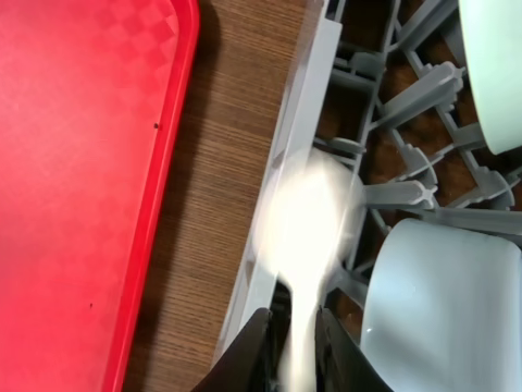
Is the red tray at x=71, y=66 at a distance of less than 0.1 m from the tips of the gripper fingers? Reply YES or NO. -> NO
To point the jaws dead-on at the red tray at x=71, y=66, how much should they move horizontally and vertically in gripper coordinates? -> left by 0.140 m and up by 0.053 m
